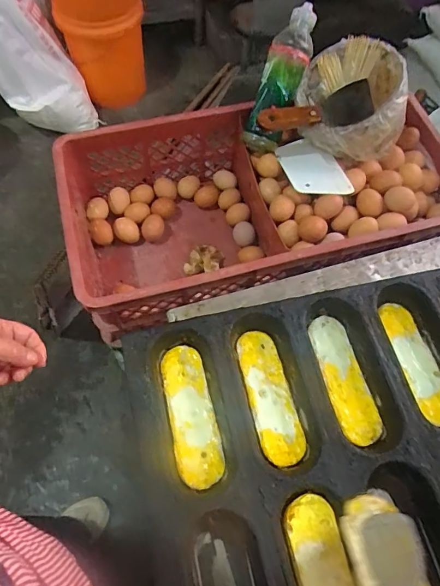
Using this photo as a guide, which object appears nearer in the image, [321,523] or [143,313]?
[321,523]

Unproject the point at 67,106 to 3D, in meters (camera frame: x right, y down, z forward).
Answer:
(-0.590, -0.720, 1.625)

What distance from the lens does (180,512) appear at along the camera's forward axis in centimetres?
43.2

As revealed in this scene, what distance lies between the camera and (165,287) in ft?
1.966

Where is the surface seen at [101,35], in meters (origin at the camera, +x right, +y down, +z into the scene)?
(-0.430, -0.938, 1.530)

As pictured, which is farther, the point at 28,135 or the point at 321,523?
the point at 28,135

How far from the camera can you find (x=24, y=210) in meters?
1.565

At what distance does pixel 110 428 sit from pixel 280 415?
0.844m

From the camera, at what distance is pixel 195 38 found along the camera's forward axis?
6.953 feet

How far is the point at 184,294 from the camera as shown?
64.0cm

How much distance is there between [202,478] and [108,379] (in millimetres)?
913

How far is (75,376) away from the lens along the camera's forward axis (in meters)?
1.299

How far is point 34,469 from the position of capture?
114.3 centimetres

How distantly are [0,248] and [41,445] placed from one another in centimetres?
70.2

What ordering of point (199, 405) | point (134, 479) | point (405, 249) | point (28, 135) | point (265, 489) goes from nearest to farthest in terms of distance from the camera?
point (265, 489), point (199, 405), point (405, 249), point (134, 479), point (28, 135)

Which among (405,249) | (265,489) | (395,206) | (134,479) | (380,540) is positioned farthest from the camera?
(134,479)

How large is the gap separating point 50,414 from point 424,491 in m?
1.072

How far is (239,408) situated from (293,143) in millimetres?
506

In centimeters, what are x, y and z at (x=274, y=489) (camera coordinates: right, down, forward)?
(5.6, 19.9, 42.7)

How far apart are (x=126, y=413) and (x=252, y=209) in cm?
72.7

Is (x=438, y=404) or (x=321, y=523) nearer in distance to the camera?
(x=321, y=523)

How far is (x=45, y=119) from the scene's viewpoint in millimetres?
1623

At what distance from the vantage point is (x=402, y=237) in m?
0.660
